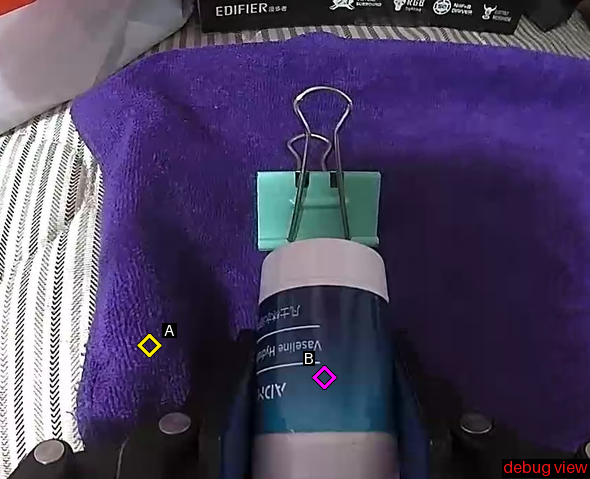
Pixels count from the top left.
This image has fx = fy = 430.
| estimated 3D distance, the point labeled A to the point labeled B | 4.3 cm. |
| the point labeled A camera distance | 9.8 cm. |
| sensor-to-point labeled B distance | 8.9 cm. |
